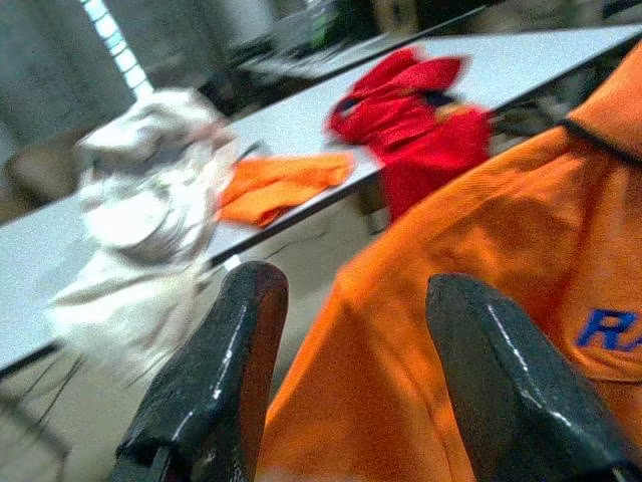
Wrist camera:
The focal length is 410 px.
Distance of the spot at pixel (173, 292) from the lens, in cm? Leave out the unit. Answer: 53.5
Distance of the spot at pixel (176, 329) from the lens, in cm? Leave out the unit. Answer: 54.5
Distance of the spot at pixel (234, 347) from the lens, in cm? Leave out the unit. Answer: 6.6
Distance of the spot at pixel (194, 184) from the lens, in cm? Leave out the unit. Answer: 60.3
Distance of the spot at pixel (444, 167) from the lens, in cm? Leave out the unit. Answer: 62.9
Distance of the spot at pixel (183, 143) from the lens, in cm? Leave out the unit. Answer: 67.9
